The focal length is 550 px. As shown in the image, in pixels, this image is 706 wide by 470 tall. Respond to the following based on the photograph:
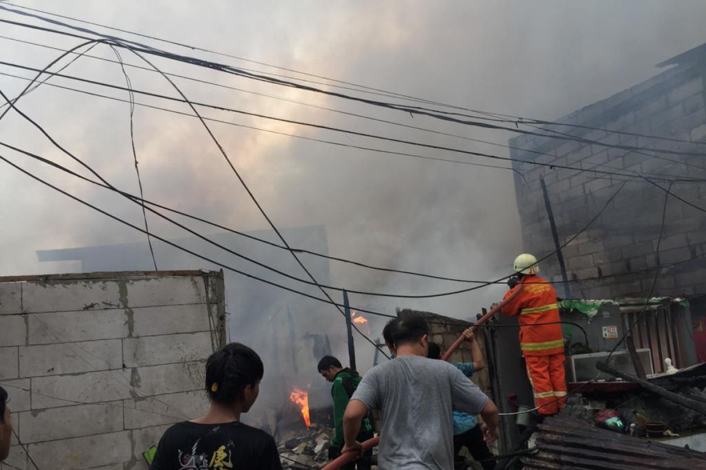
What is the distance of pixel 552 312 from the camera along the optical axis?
5.51 meters

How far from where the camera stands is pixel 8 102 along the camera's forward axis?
4.97 metres

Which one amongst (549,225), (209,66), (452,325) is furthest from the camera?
(549,225)

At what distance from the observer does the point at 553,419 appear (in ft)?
15.6

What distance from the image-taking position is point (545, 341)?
5.49 metres

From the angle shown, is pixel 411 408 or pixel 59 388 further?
pixel 59 388

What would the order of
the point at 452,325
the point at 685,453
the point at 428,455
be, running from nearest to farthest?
the point at 428,455, the point at 685,453, the point at 452,325

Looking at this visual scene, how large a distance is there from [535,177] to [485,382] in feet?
28.5

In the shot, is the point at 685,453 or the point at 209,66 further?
the point at 209,66

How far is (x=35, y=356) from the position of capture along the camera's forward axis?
16.0 feet

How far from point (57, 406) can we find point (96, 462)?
60 cm

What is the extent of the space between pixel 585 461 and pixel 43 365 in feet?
14.8

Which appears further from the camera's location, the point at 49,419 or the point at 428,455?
the point at 49,419

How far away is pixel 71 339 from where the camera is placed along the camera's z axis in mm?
5000

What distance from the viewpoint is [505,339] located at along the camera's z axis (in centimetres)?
757

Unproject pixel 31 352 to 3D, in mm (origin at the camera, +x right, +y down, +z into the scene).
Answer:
(-2831, 1033, 4863)

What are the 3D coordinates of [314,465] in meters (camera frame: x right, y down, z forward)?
(-0.60, 3.57, 8.53)

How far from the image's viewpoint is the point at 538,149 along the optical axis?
47.5 ft

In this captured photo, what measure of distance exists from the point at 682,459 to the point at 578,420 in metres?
1.11

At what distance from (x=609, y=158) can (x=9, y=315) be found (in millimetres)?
12028

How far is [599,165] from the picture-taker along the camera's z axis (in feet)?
41.7

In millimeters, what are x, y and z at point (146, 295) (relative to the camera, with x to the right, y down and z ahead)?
(-1985, 579, 5301)

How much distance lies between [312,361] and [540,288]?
875 cm
